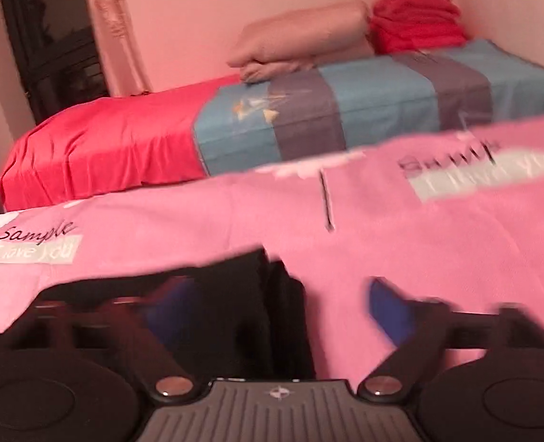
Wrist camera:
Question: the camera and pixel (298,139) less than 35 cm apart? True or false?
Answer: false

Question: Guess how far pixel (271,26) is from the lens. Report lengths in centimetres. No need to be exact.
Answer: 103 cm

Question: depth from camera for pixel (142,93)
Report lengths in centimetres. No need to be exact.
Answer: 144 cm

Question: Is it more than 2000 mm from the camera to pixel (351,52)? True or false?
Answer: false

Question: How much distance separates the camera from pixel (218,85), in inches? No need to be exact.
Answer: 47 in

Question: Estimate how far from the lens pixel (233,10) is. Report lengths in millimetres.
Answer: 1222 mm

